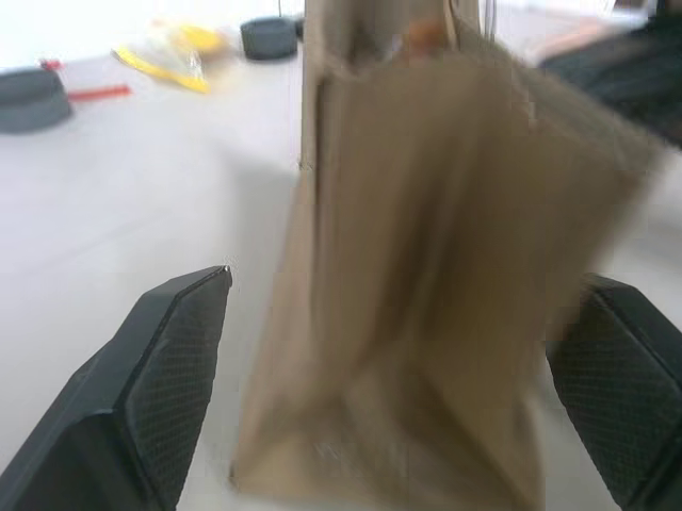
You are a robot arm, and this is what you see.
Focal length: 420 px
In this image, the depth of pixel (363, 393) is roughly 9.7 centimetres.
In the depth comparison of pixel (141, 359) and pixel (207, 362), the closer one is pixel (141, 359).
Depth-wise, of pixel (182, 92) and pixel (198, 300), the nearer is pixel (198, 300).
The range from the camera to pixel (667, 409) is 6.0 centimetres.
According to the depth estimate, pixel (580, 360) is 7.8 centimetres from the camera.
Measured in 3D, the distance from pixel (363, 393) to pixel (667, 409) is 5.7 centimetres.
